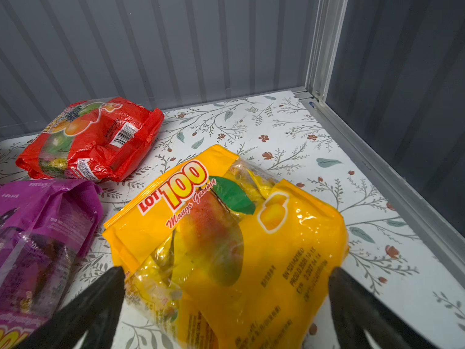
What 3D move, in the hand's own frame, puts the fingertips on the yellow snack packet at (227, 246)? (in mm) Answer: Right by 2 mm; down by 23 mm; forward by 38 mm.
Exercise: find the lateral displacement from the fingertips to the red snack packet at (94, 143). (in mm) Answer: Left by 170 mm.
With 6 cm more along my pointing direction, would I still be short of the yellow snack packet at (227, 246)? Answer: Nope.
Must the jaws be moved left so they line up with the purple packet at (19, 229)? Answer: Yep.
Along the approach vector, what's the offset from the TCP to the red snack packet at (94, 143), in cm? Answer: 19.2 cm.
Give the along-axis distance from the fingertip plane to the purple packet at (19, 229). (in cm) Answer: 6.9 cm.
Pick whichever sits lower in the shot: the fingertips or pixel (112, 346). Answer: Pixel (112, 346).
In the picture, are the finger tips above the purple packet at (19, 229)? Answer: Nope.
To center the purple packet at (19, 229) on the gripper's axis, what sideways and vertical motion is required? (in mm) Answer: Left by 170 mm; down by 38 mm.
